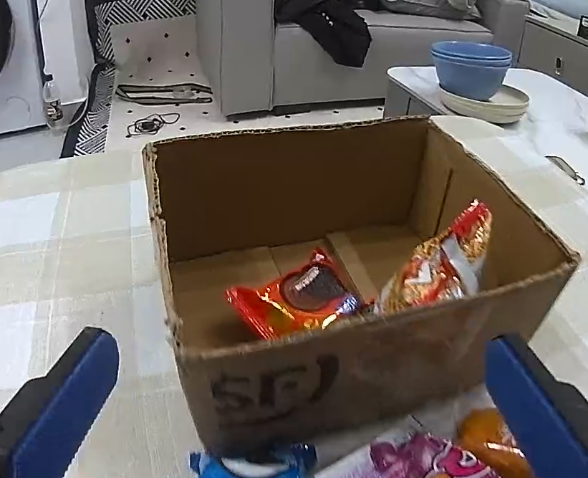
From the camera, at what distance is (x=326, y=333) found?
7.78 inches

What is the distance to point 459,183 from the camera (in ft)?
1.177

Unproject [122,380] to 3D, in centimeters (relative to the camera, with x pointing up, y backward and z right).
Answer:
(-11.2, -31.6, -13.4)

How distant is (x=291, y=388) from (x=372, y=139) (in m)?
0.242

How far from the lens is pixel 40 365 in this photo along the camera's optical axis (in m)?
0.317

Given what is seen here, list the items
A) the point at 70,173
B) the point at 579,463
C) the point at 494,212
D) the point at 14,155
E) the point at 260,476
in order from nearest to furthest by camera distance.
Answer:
the point at 579,463 < the point at 260,476 < the point at 494,212 < the point at 70,173 < the point at 14,155

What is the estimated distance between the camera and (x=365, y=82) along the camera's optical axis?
2.132 meters

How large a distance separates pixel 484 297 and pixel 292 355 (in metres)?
0.107

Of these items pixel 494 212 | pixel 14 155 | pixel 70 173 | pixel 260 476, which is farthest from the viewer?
pixel 14 155

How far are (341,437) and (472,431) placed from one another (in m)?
0.089

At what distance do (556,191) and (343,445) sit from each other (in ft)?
1.619

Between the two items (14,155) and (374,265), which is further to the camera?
(14,155)

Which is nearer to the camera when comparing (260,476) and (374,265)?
(260,476)

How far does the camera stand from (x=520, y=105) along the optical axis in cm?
97.0

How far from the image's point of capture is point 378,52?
2.043 meters

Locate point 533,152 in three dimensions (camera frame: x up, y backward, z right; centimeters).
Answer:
(14.1, -65.9, 40.4)

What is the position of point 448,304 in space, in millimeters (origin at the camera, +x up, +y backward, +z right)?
(-35, -216, 79)

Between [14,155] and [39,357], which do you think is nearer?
[39,357]

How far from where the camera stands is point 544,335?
355 millimetres

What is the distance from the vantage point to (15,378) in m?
0.303

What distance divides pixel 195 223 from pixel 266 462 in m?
0.225

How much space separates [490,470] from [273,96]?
2021mm

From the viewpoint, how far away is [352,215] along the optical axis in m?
0.431
